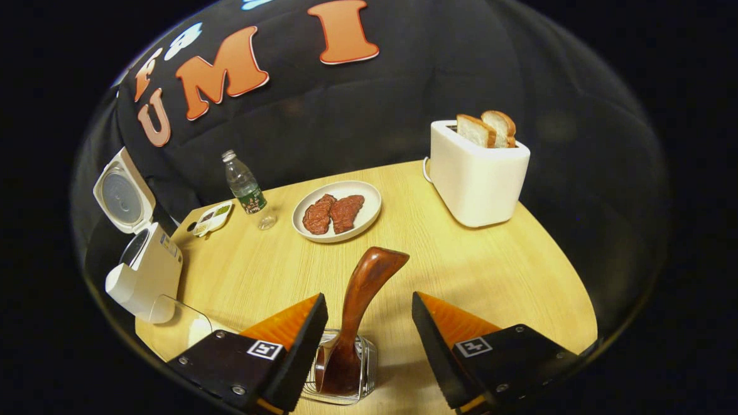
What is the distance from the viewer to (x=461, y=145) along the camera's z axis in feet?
0.86

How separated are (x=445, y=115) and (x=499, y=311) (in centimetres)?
54.3

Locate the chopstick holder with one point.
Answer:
[368, 370]

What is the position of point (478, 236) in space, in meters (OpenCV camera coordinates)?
(0.185, 0.055, 0.299)

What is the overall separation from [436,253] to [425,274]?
0.05 meters

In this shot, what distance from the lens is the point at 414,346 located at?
0.18 m

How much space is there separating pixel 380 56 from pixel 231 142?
531 mm

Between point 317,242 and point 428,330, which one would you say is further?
point 317,242

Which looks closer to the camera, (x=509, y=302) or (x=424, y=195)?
(x=509, y=302)

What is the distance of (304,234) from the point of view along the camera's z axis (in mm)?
355

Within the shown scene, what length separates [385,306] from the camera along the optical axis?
0.24 m

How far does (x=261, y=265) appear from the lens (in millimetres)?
335

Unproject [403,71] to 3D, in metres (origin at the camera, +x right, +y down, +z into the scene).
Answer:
(0.091, -0.401, 0.404)

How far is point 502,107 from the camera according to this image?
442 mm

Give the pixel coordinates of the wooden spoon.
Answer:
(355, 319)

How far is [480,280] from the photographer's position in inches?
9.18

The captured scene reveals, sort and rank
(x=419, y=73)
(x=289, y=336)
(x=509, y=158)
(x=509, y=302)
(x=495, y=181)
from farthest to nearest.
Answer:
(x=419, y=73) → (x=495, y=181) → (x=509, y=158) → (x=509, y=302) → (x=289, y=336)

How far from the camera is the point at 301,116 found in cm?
47.8

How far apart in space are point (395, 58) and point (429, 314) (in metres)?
0.58
